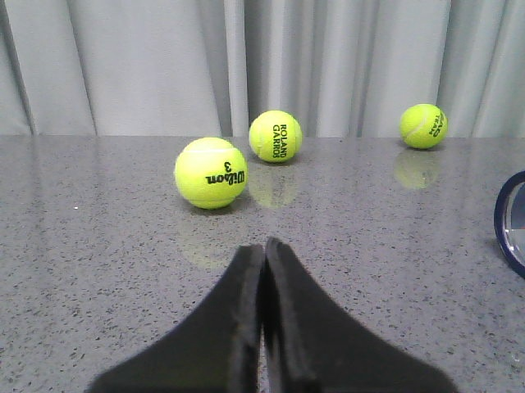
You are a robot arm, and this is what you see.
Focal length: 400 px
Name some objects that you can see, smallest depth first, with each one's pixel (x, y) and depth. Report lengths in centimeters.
- yellow tennis ball: [211, 173], 34.8 cm
- yellow tennis ball: [276, 136], 48.7 cm
- yellow tennis ball: [422, 126], 56.4 cm

